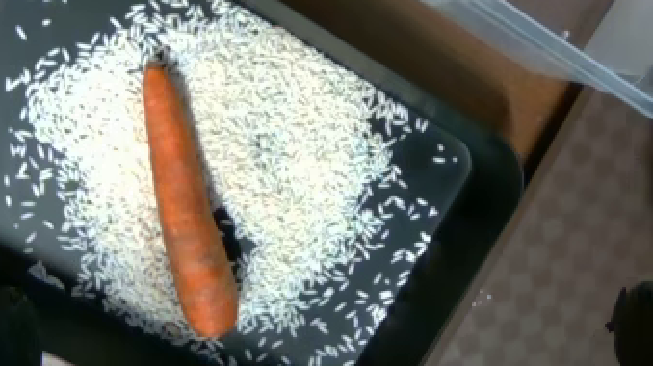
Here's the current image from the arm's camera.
If you pull the orange carrot toward the centre of the photo, on which side of it are you, right or left?
Answer:
right
Which side of the image is free of the orange carrot, left or right?
Answer:
right
